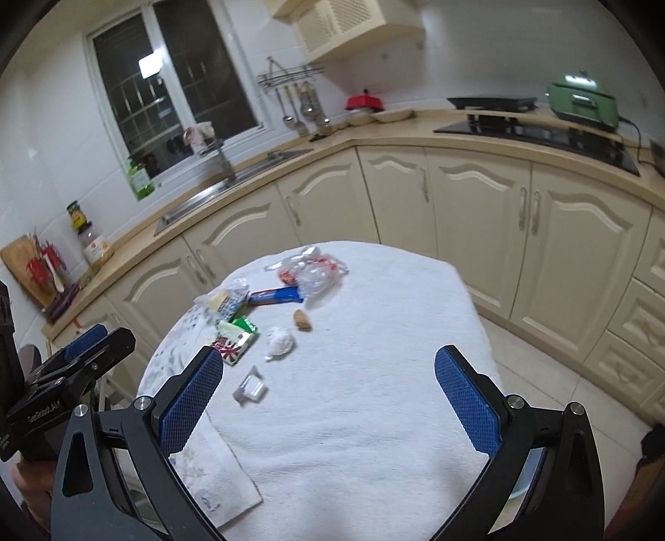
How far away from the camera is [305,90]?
4.363 ft

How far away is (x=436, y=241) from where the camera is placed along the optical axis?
100.6 cm

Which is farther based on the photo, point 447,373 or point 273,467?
point 273,467

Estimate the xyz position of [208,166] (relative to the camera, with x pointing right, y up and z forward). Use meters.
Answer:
(-0.659, 0.593, 1.237)

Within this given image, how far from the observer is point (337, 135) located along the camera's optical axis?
129.4cm

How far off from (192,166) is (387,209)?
1072 mm

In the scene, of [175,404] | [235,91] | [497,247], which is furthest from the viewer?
[235,91]

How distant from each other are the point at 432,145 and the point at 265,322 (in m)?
0.766

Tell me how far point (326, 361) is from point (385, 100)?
1643 millimetres

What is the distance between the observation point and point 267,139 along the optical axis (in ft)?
4.497

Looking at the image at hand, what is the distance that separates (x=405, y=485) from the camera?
155 mm

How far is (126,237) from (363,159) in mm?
1314

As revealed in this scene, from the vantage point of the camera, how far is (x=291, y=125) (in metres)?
1.397

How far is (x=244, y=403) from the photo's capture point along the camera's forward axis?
27.8cm

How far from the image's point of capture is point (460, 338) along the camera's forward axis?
9.73 inches

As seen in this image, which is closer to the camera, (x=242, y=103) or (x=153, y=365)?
(x=153, y=365)

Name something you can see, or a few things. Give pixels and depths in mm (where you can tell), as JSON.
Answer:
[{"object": "green appliance", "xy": [582, 100]}, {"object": "white-towelled round table", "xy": [395, 416], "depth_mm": 215}, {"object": "crumpled white tissue", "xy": [281, 341], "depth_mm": 315}, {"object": "blue bar wrapper", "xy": [277, 296], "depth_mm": 411}, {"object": "yellowish foil bag", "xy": [222, 302], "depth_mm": 415}, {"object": "small flat packet", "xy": [249, 389], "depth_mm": 293}]

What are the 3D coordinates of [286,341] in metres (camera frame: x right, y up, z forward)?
(-0.050, -0.088, 0.318)
